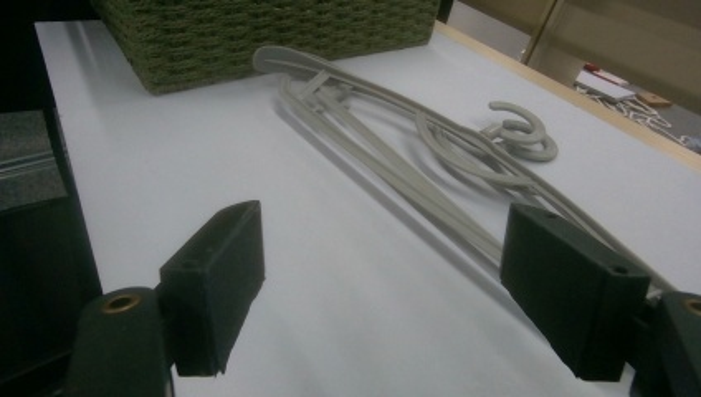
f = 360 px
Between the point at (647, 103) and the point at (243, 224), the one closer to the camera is the point at (243, 224).
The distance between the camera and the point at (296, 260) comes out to 23 centimetres.
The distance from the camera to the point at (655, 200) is 32 centimetres.
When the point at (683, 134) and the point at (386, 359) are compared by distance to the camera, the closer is the point at (386, 359).
